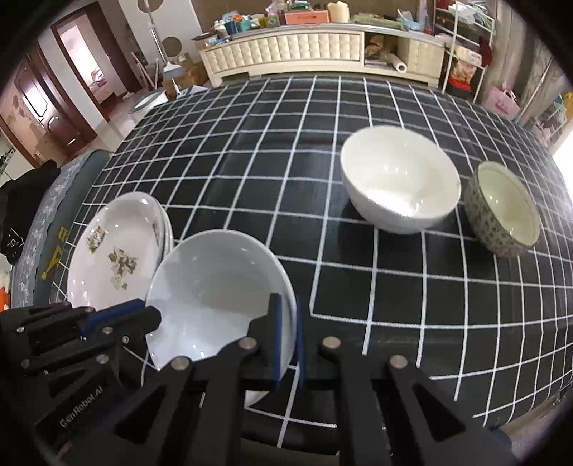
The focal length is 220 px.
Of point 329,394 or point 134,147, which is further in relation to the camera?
point 134,147

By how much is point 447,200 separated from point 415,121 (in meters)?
0.206

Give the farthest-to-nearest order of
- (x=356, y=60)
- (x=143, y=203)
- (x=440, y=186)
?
(x=356, y=60) > (x=143, y=203) > (x=440, y=186)

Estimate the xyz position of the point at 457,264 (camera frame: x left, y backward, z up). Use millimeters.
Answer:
(-168, -168, -21)

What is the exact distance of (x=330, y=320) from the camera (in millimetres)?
169

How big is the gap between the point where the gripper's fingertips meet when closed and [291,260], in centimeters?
7.1

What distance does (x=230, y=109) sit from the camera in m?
0.337

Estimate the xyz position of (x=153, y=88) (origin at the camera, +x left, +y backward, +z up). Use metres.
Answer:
(1.266, -1.386, 1.454)

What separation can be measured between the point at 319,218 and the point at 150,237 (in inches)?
7.15

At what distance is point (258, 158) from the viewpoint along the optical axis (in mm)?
261

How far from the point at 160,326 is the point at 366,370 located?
5.43 inches

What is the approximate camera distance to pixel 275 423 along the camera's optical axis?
0.441ft

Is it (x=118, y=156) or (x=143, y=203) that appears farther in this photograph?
(x=118, y=156)

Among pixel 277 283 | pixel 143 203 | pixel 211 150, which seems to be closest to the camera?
pixel 277 283

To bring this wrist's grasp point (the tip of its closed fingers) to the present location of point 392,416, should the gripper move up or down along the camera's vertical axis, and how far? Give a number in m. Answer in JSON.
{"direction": "down", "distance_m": 0.021}

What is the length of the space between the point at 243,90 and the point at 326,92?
0.572 feet

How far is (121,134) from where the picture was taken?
1.425 metres

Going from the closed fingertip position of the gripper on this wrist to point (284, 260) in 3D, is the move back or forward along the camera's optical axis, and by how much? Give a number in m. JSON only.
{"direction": "forward", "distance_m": 0.069}

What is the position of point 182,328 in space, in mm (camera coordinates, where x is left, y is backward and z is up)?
(79, -141, -63)

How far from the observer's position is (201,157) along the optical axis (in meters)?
0.285

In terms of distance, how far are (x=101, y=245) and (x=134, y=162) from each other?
205 mm

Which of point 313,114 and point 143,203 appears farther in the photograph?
point 313,114

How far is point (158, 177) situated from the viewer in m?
0.285

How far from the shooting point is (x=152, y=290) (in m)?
0.134

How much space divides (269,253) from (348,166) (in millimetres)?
105

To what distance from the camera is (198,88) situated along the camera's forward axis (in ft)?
4.217

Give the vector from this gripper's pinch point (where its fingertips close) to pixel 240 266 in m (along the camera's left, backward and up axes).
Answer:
(0.032, -0.012, 0.021)
